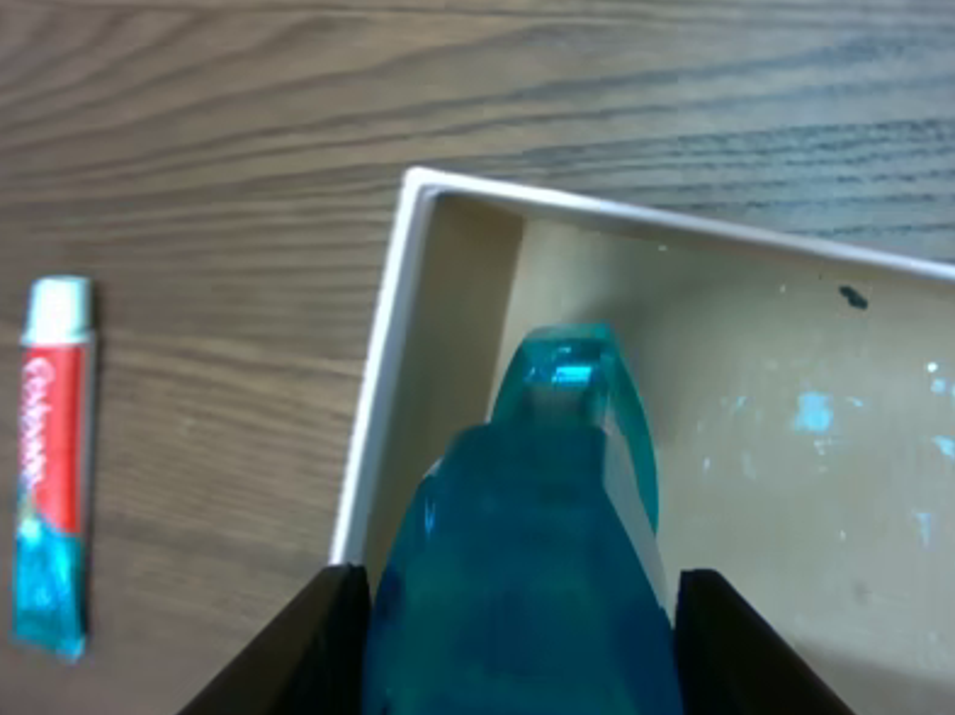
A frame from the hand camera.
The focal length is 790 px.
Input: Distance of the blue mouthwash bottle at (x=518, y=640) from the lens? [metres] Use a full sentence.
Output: The distance from the camera to the blue mouthwash bottle at (x=518, y=640) is 0.074 metres.
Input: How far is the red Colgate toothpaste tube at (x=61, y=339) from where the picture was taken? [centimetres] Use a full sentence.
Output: From where the picture was taken, the red Colgate toothpaste tube at (x=61, y=339) is about 28.4 centimetres away.
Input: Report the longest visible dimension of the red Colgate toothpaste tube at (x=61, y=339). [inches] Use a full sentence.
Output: The estimate for the length of the red Colgate toothpaste tube at (x=61, y=339) is 5.8 inches.
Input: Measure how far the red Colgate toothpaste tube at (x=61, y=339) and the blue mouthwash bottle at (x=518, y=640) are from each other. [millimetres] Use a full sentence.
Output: The distance of the red Colgate toothpaste tube at (x=61, y=339) from the blue mouthwash bottle at (x=518, y=640) is about 267 millimetres.
